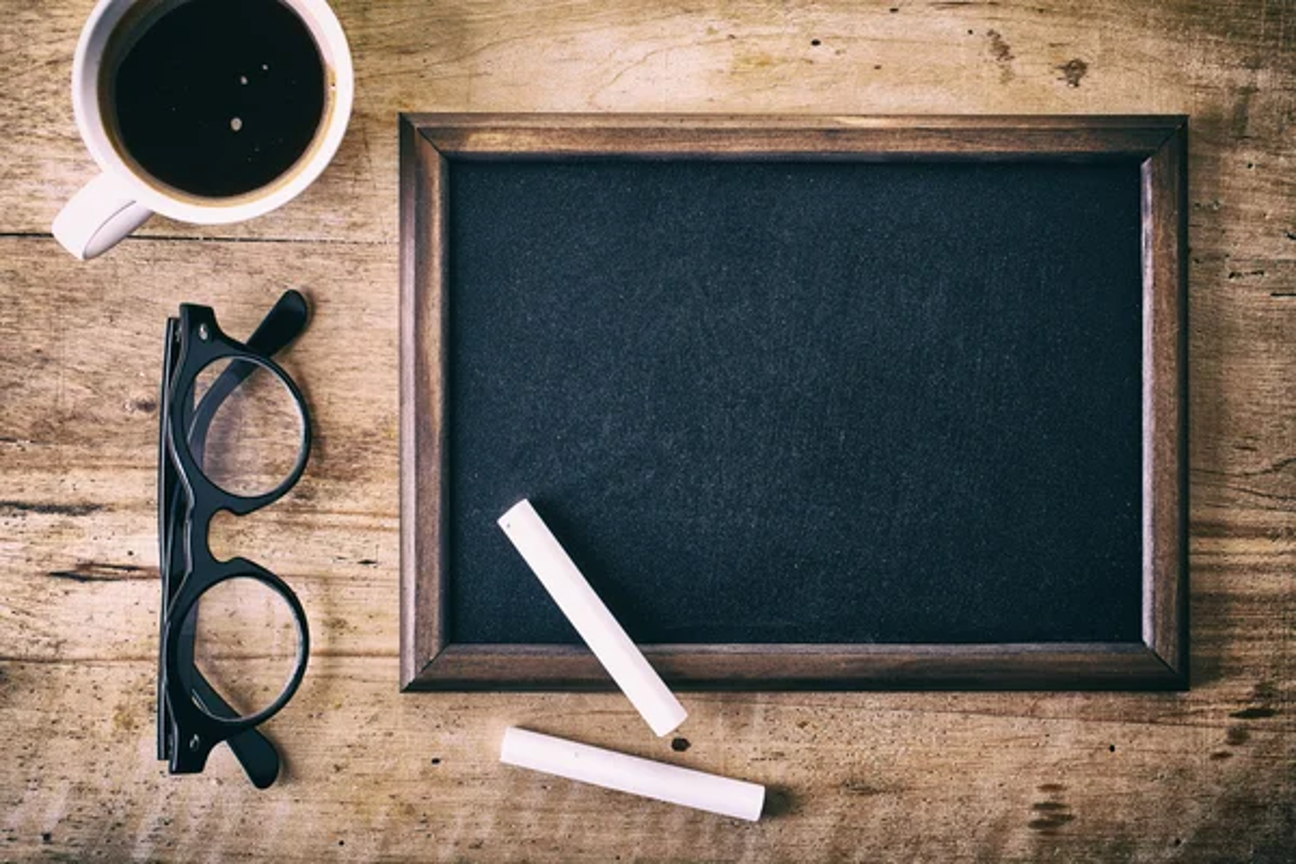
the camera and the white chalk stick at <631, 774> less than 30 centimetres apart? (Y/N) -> N
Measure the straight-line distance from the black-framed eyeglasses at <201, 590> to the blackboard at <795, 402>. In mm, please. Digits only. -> 186
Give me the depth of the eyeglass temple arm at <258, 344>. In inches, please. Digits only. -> 18.9
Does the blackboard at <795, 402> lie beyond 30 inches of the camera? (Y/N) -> N
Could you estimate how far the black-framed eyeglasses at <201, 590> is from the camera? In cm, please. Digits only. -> 46.1
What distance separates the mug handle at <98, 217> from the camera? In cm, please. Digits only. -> 45.2
